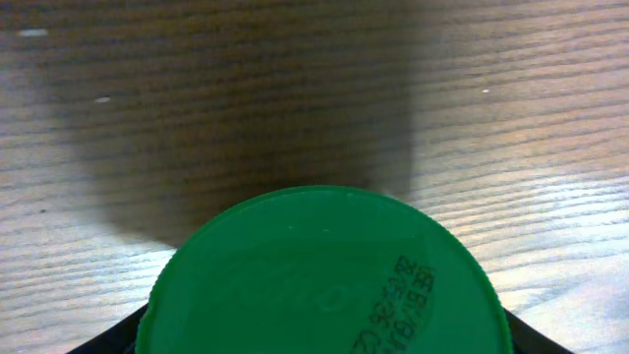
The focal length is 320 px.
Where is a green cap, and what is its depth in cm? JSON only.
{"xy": [321, 270], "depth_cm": 5.9}
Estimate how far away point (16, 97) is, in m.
0.074
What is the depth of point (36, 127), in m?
0.077
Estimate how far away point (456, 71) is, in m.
0.094
